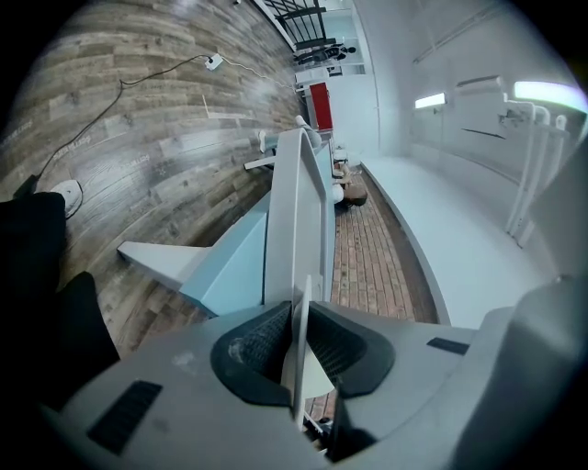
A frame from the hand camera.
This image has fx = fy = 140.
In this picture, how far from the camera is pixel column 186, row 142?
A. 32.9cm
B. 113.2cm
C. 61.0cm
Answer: C
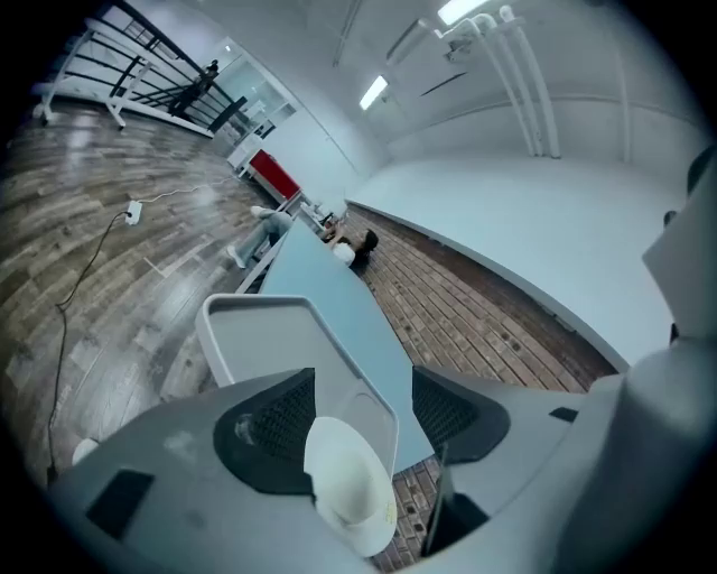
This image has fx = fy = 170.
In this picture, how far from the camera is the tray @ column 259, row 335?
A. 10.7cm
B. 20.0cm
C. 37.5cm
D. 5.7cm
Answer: B
